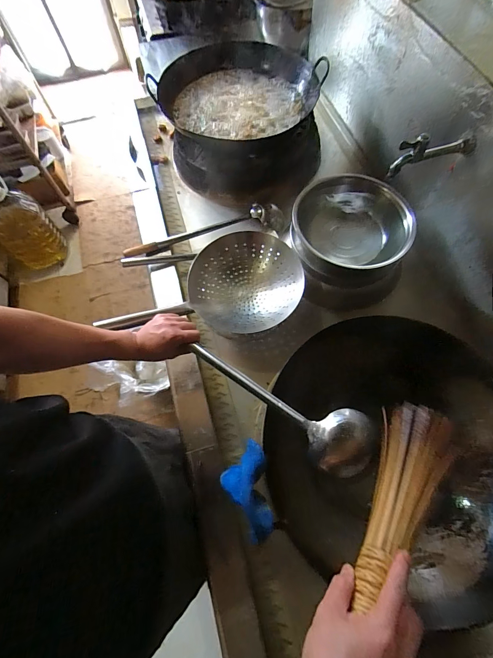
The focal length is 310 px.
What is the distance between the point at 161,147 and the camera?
3.870 ft

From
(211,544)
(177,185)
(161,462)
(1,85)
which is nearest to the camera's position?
(161,462)

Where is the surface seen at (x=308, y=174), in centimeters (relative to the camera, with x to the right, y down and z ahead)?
(18.7, -46.4, 93.1)

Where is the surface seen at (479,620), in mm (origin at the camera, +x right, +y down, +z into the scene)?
(433, 541, 575)

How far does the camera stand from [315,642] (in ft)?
0.926

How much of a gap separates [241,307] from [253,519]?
21.13 inches

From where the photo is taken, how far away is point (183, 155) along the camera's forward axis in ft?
3.347

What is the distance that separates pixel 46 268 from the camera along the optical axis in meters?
1.905

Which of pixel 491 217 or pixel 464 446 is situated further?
pixel 491 217

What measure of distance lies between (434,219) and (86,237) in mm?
1992

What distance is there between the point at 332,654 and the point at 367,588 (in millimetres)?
76

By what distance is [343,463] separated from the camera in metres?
0.491

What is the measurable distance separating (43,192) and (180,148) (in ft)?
4.128

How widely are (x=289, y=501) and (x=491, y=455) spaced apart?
38.6cm

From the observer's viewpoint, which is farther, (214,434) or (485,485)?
(214,434)

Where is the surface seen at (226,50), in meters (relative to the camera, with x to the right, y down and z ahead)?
(-0.063, -0.855, 0.953)

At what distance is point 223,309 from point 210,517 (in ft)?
1.632

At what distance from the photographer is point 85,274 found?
1938mm

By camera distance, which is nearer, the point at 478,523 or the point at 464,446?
the point at 478,523

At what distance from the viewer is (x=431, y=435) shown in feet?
1.339

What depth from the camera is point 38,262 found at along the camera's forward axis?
1.888 m

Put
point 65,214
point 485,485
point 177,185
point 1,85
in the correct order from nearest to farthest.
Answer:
point 485,485 → point 177,185 → point 1,85 → point 65,214

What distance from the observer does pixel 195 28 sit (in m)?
1.240
